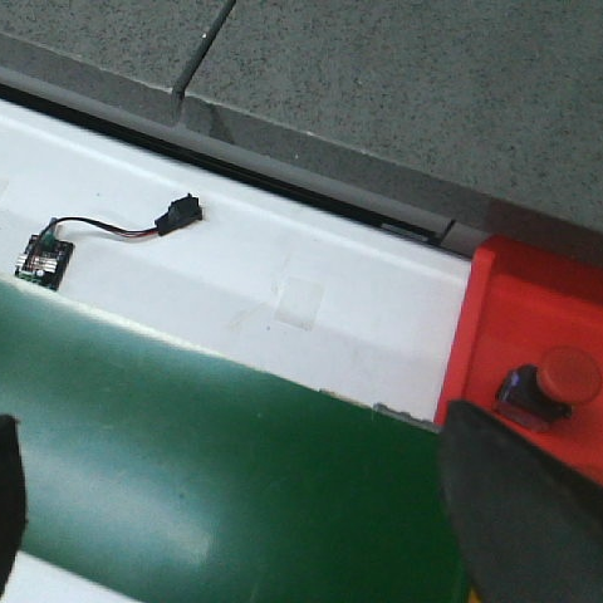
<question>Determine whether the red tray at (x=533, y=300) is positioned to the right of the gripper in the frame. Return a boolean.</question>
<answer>true</answer>
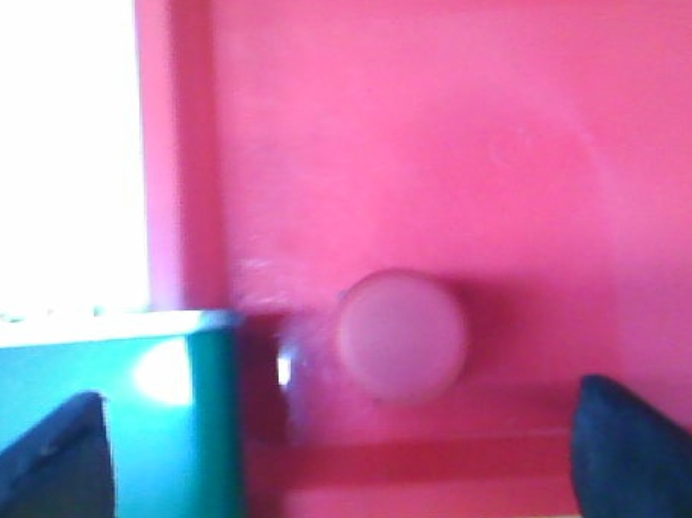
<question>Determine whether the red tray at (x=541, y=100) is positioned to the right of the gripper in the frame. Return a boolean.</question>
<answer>true</answer>
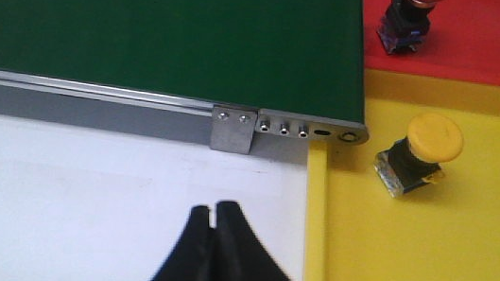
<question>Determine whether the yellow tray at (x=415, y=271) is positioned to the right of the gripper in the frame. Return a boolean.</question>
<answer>true</answer>
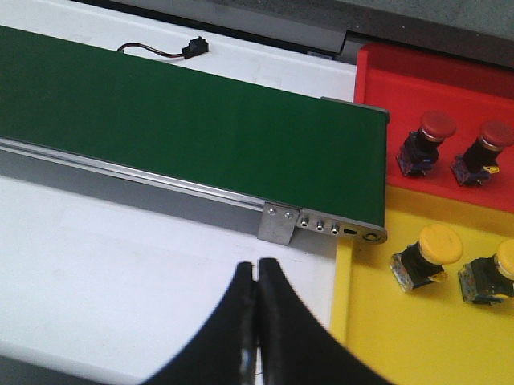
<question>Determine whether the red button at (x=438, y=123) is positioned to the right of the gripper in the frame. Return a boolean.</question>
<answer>true</answer>
